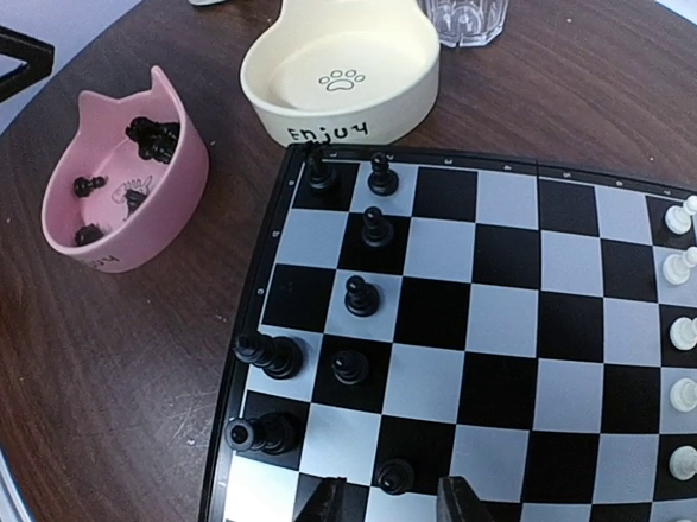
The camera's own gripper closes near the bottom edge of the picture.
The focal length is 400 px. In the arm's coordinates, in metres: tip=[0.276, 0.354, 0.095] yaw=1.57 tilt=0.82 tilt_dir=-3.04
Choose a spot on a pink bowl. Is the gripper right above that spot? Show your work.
Pink bowl: at (101, 151)
Where the gripper would land: (409, 476)
Error right in the picture ≈ -0.226 m
Error up in the picture ≈ 0.206 m
Picture right, in the arm's axes = (cos(yaw), sin(yaw)) = (cos(1.57), sin(1.57)) = (0.001, 1.000)
Picture up, in the arm's axes = (-sin(yaw), cos(yaw)) = (-1.000, 0.001)
Move = error right × picture right + error up × picture up = -0.226 × (0.001, 1.000) + 0.206 × (-1.000, 0.001) = (-0.206, -0.226) m
New position = tip + move = (0.276, 0.354) + (-0.206, -0.226) = (0.070, 0.128) m
Length of the move = √((-0.206)² + (-0.226)²) = 0.306 m
Lined up (within 0.02 m)? 0.306 ≥ 0.02, so no
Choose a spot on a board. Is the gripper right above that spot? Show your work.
Board: at (526, 364)
Where the gripper would land: (409, 476)
Error right in the picture ≈ 0.052 m
Error up in the picture ≈ 0.045 m
Picture right, in the arm's axes = (cos(yaw), sin(yaw)) = (cos(1.57), sin(1.57)) = (0.001, 1.000)
Picture up, in the arm's axes = (-sin(yaw), cos(yaw)) = (-1.000, 0.001)
Move = error right × picture right + error up × picture up = 0.052 × (0.001, 1.000) + 0.045 × (-1.000, 0.001) = (-0.045, 0.052) m
New position = tip + move = (0.276, 0.354) + (-0.045, 0.052) = (0.231, 0.406) m
Length of the move = √((-0.045)² + 0.052²) = 0.069 m
Lined up (within 0.02 m)? 0.069 ≥ 0.02, so no
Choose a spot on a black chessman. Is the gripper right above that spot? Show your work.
Black chessman: at (362, 297)
Where the gripper would land: (409, 476)
Error right in the picture ≈ -0.016 m
Error up in the picture ≈ 0.074 m
Picture right, in the arm's axes = (cos(yaw), sin(yaw)) = (cos(1.57), sin(1.57)) = (0.001, 1.000)
Picture up, in the arm's axes = (-sin(yaw), cos(yaw)) = (-1.000, 0.001)
Move = error right × picture right + error up × picture up = -0.016 × (0.001, 1.000) + 0.074 × (-1.000, 0.001) = (-0.074, -0.016) m
New position = tip + move = (0.276, 0.354) + (-0.074, -0.016) = (0.202, 0.338) m
Length of the move = √((-0.074)² + (-0.016)²) = 0.076 m
Lined up (within 0.02 m)? 0.076 ≥ 0.02, so no
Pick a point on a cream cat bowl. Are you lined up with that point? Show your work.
Cream cat bowl: at (344, 70)
Where the gripper would land: (409, 476)
Error right in the picture ≈ -0.035 m
Error up in the picture ≈ 0.246 m
Picture right, in the arm's axes = (cos(yaw), sin(yaw)) = (cos(1.57), sin(1.57)) = (0.001, 1.000)
Picture up, in the arm's axes = (-sin(yaw), cos(yaw)) = (-1.000, 0.001)
Move = error right × picture right + error up × picture up = -0.035 × (0.001, 1.000) + 0.246 × (-1.000, 0.001) = (-0.246, -0.035) m
New position = tip + move = (0.276, 0.354) + (-0.246, -0.035) = (0.030, 0.319) m
Length of the move = √((-0.246)² + (-0.035)²) = 0.248 m
Lined up (within 0.02 m)? 0.248 ≥ 0.02, so no
